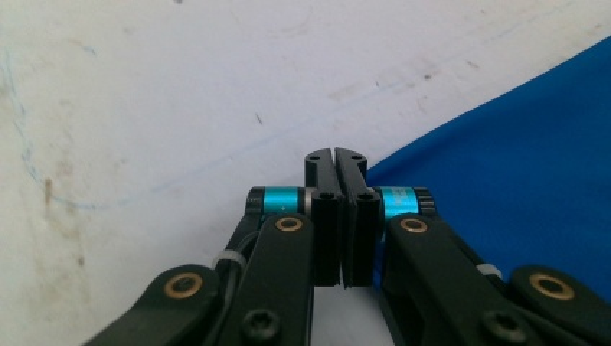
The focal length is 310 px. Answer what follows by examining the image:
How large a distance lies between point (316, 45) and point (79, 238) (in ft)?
0.47

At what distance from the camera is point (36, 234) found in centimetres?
11.1

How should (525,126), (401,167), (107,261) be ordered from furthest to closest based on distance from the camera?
(525,126) > (401,167) > (107,261)

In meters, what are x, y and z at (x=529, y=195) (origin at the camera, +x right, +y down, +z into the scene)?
(0.093, 0.009, 0.129)

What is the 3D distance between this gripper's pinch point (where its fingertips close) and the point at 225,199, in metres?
0.04

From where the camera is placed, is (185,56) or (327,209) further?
(185,56)

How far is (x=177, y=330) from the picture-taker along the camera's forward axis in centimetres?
4.8

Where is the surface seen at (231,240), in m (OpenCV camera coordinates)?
(-0.019, 0.017, 0.078)

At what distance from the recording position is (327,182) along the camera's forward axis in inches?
3.56

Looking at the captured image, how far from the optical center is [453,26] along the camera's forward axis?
19.6 centimetres

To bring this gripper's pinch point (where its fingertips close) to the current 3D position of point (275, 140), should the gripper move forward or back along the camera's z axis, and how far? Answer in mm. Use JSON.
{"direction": "forward", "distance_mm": 29}

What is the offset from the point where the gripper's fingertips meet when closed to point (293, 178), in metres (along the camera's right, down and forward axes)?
(-0.015, 0.000, 0.020)

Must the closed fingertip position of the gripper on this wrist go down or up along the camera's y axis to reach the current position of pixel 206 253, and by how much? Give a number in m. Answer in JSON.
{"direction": "down", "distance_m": 0.027}

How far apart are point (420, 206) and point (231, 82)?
0.366 feet

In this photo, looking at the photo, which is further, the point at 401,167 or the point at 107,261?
the point at 401,167

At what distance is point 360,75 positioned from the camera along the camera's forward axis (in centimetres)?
16.6

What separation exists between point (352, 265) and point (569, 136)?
0.14m

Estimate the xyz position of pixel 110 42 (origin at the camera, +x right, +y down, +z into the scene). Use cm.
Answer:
(-10.2, -6.8, 16.2)

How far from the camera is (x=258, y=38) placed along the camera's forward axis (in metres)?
0.17

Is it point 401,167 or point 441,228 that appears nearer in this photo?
point 441,228

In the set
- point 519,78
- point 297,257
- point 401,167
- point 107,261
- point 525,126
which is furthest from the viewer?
point 519,78

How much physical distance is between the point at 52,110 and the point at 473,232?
0.18 m

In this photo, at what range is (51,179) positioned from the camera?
4.79 inches

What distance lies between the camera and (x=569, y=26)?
0.21 m

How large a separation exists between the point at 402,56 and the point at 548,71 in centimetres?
8.7

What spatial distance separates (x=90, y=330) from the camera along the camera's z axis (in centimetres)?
9.8
